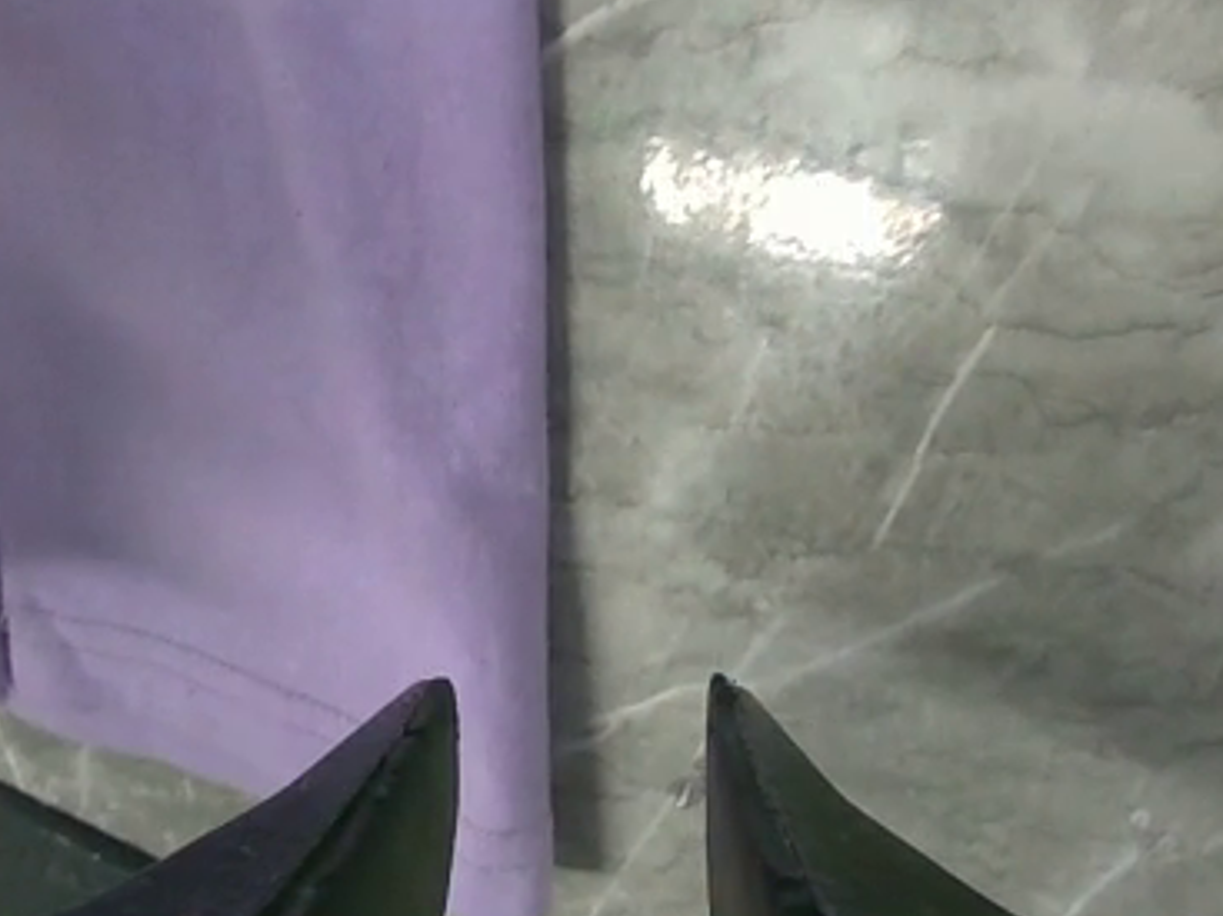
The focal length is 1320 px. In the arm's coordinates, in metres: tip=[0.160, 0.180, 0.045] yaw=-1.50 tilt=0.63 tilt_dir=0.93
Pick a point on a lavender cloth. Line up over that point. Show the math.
Lavender cloth: at (31, 128)
Where the gripper would land: (714, 582)
Offset right in the picture ~ -0.115 m
Offset up in the picture ~ 0.052 m
Picture right, in the arm's axes = (cos(yaw), sin(yaw)) = (cos(-1.50), sin(-1.50)) = (0.071, -0.997)
Picture up, in the arm's axes = (-sin(yaw), cos(yaw)) = (0.997, 0.071)
Move = offset right * picture right + offset up * picture up = -0.115 * (0.071, -0.997) + 0.052 * (0.997, 0.071) = (0.044, 0.118) m
Goal = tip + move = (0.160, 0.180) + (0.044, 0.118) = (0.204, 0.298) m
Length of the move = sqrt(0.044**2 + 0.118**2) = 0.126 m
Lined up already (within 0.02 m)? 0.126 >= 0.02, so no
